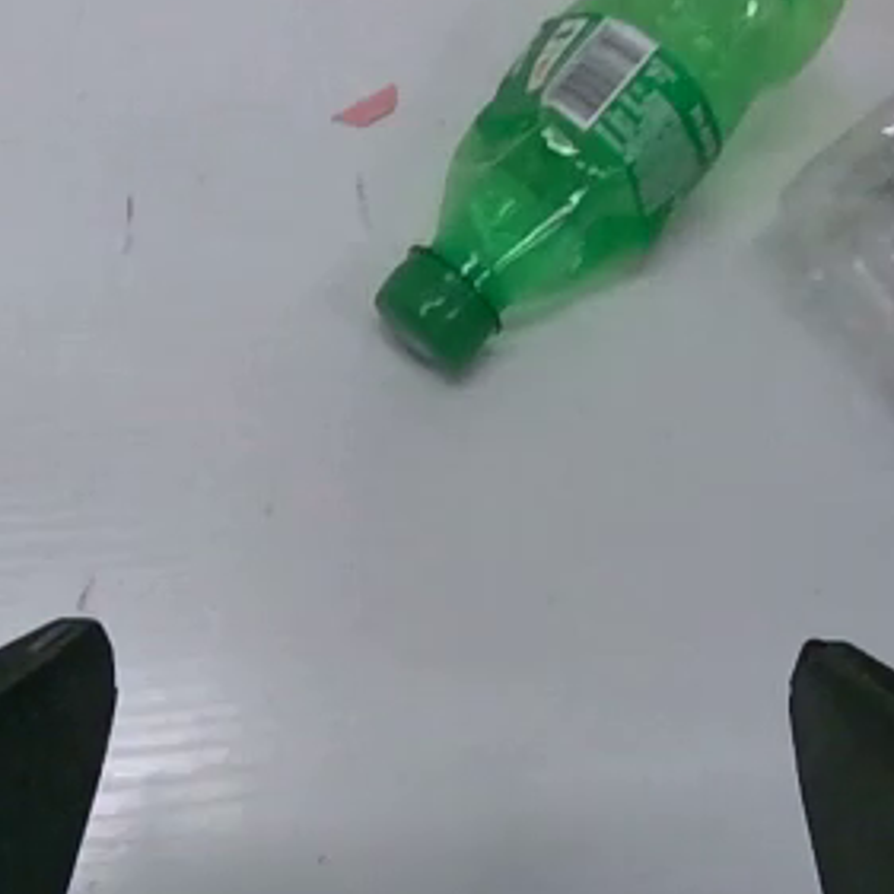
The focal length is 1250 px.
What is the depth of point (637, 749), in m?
0.330
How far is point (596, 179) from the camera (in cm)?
32.0
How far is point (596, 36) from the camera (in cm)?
31.8
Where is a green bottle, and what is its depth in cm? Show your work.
Location: (628, 93)
Edge pixels: (526, 47), (688, 187)
Size in the image = √((688 - 526)² + (187 - 47)²) = 214 px
Physical size ≈ 5.7 cm
Depth = focal length · physical size / size in the image = 1250 · 5.7 / 214 = 33.3 cm
